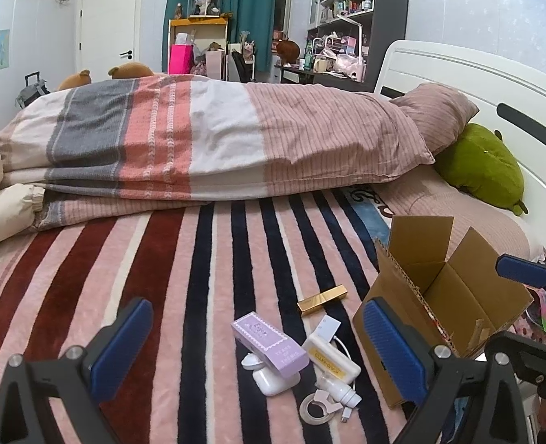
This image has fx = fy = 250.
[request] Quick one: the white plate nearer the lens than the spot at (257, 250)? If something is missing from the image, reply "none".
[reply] none
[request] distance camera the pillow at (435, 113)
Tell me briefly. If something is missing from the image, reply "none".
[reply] Roughly 53 cm from the viewpoint.
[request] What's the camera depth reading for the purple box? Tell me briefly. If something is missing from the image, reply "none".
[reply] Somewhere near 26 cm.
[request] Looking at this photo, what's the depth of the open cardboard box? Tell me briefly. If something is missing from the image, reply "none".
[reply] Depth: 31 cm.
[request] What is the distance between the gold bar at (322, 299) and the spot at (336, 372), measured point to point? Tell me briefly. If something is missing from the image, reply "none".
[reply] Around 12 cm, point to point.
